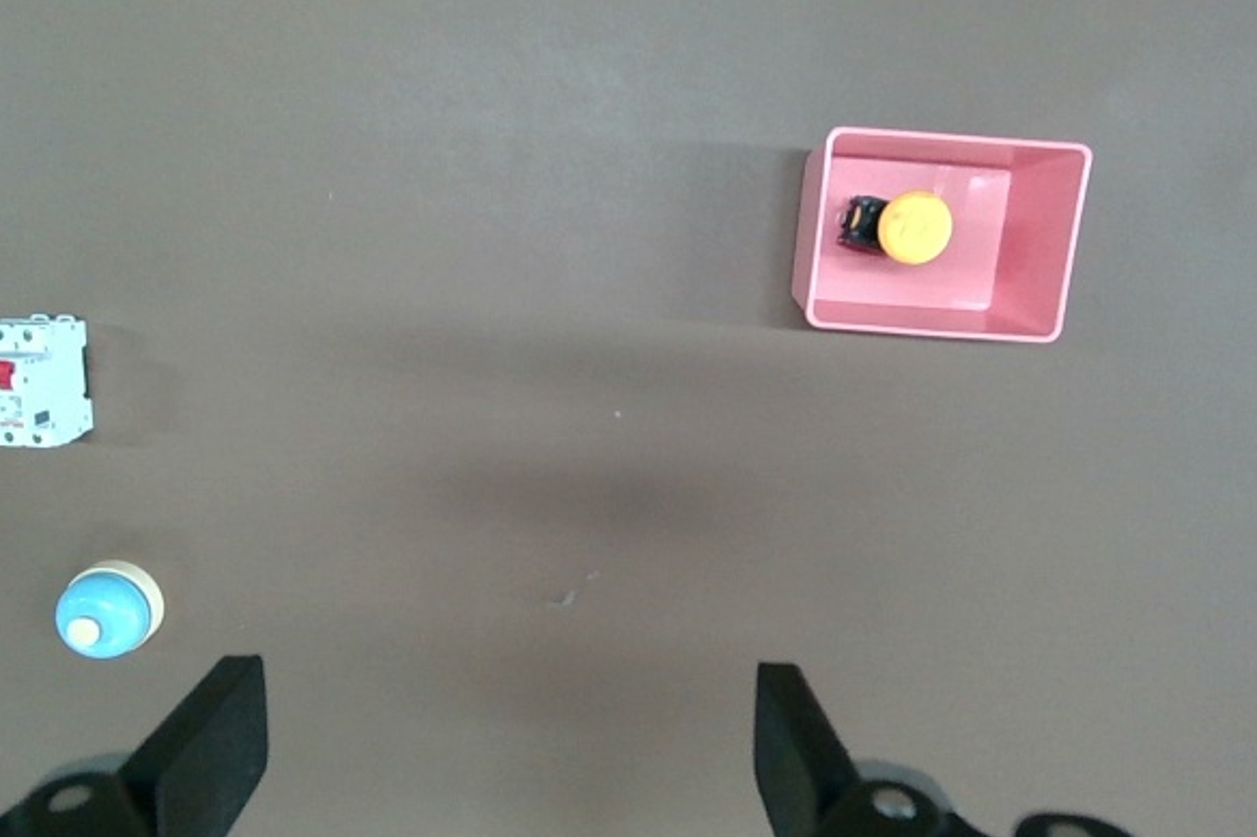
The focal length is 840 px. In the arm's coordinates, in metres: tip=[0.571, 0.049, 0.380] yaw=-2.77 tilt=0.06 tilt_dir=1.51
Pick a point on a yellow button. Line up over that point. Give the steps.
Yellow button: at (915, 220)
Where the gripper would land: (565, 373)
Gap right in the picture ≈ 0.190 m
Gap up in the picture ≈ 0.093 m
Picture right, in the arm's axes = (cos(yaw), sin(yaw)) = (cos(-2.77), sin(-2.77)) = (-0.932, -0.363)
Picture up, in the arm's axes = (-sin(yaw), cos(yaw)) = (0.363, -0.932)
Move = gap right · picture right + gap up · picture up = 0.190 · (-0.932, -0.363) + 0.093 · (0.363, -0.932) = (-0.143, -0.156) m
Target = tip + move = (0.571, 0.049) + (-0.143, -0.156) = (0.428, -0.107) m
Length of the move = √((-0.143)² + (-0.156)²) = 0.212 m
Lined up to begin with (within 0.02 m)? 0.212 ≥ 0.02, so no
